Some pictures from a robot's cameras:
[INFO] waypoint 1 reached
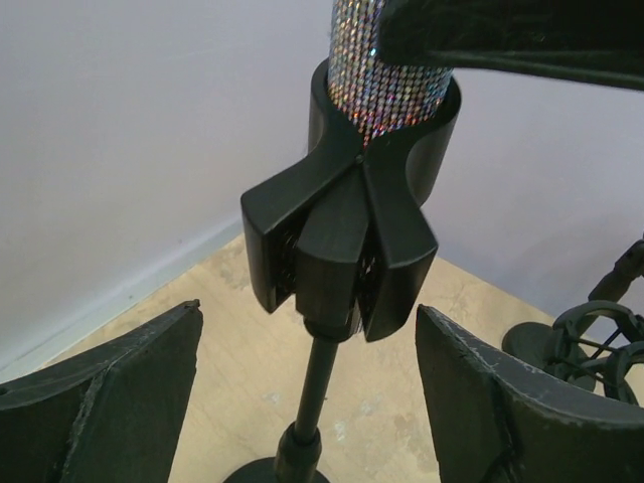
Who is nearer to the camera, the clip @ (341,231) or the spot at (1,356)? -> The clip @ (341,231)
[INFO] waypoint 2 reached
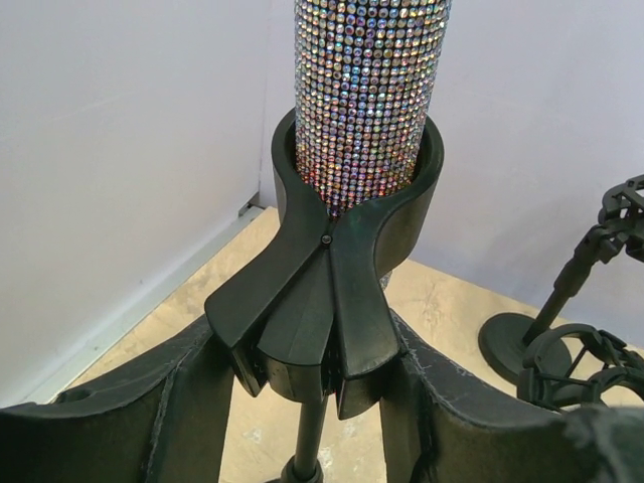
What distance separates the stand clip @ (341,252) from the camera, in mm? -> 111 millimetres
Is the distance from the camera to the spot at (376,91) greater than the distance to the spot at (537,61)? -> No
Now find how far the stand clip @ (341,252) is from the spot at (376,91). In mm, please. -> 40 millimetres
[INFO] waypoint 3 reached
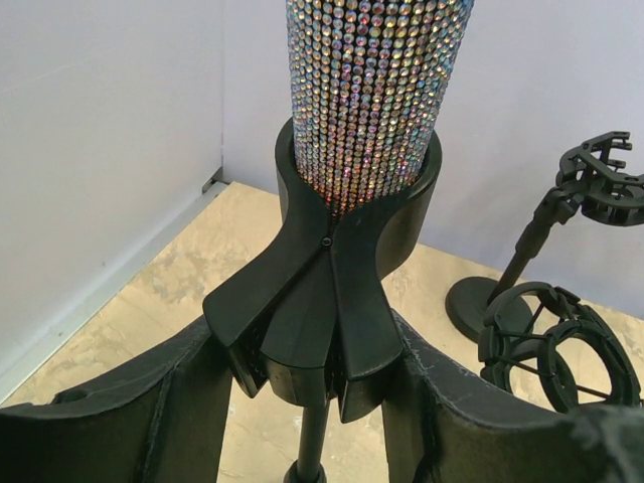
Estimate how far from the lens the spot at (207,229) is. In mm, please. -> 586 millimetres
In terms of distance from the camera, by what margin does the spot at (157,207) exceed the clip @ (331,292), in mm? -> 467 millimetres
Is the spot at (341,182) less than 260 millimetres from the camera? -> Yes
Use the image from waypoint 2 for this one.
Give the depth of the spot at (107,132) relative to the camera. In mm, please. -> 385 millimetres
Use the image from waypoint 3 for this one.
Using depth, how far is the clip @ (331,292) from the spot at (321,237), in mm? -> 16 millimetres
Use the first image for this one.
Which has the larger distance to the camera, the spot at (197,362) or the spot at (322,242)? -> The spot at (197,362)
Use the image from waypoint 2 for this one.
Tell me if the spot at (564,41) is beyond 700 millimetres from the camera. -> No
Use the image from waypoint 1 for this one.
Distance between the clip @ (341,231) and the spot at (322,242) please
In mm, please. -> 6 millimetres
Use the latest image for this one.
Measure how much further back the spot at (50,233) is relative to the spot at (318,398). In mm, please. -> 317 millimetres
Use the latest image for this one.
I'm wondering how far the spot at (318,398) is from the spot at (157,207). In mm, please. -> 531 millimetres
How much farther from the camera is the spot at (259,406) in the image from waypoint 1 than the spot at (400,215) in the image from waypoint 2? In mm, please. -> 278 millimetres
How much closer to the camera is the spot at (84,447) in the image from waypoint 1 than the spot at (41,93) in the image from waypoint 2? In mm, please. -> 240 millimetres
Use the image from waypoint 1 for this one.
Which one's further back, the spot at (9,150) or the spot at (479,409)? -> The spot at (9,150)
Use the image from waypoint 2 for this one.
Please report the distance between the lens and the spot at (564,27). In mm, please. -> 438 millimetres
